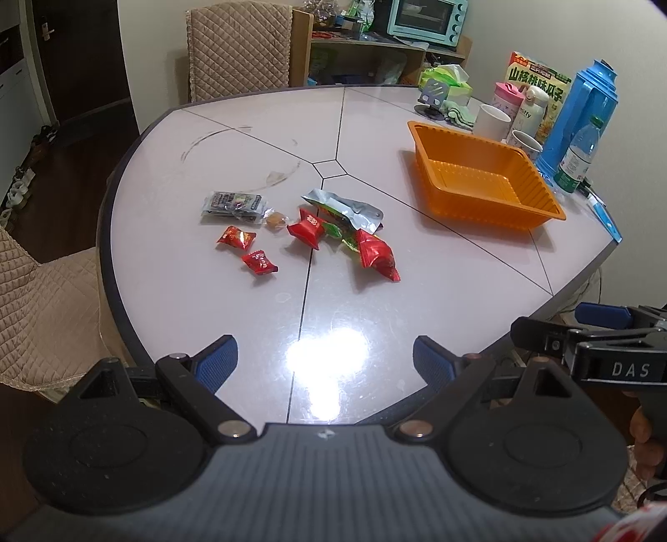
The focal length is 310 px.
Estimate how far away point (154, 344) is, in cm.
29.4
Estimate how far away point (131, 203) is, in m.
0.42
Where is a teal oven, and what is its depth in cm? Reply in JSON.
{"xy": [436, 21], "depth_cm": 112.9}
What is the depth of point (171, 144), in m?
0.52
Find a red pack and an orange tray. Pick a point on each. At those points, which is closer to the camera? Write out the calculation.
Red pack: pixel (376, 254), depth ≈ 34.9 cm
Orange tray: pixel (473, 177), depth ≈ 55.1 cm
Depths: 34.9 < 55.1
Closer: red pack
